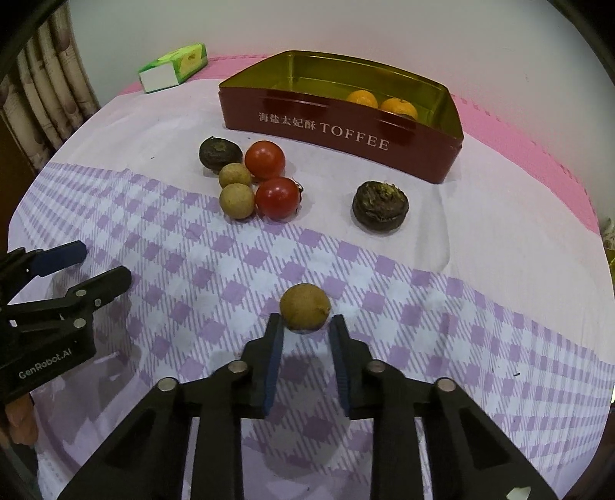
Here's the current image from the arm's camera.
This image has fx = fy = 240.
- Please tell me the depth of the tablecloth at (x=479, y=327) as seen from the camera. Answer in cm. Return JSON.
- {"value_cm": 12.0}
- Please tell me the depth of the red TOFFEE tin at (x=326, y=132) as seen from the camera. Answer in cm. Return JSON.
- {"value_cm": 18.1}
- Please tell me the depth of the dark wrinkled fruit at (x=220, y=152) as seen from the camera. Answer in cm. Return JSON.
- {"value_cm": 16.5}
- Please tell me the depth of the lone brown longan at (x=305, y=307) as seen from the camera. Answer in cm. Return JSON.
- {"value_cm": 11.1}
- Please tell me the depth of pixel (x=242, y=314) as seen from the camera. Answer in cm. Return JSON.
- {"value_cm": 12.8}
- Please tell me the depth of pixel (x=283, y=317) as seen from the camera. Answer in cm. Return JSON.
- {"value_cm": 11.7}
